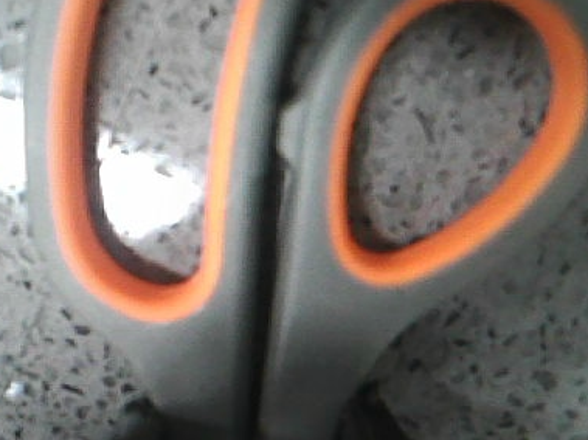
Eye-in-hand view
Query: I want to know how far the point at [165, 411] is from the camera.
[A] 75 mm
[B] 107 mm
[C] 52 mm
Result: [B]
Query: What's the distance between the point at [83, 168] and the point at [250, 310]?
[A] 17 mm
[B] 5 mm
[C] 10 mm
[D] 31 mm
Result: [D]
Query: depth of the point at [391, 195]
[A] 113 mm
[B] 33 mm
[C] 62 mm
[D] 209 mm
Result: [A]
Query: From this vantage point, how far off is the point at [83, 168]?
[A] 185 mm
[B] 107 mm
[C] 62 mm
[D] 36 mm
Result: [B]
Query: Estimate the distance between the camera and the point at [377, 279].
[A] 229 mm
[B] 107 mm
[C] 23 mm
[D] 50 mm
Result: [B]
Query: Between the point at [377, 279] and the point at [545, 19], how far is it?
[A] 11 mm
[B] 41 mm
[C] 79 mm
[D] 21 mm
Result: [B]
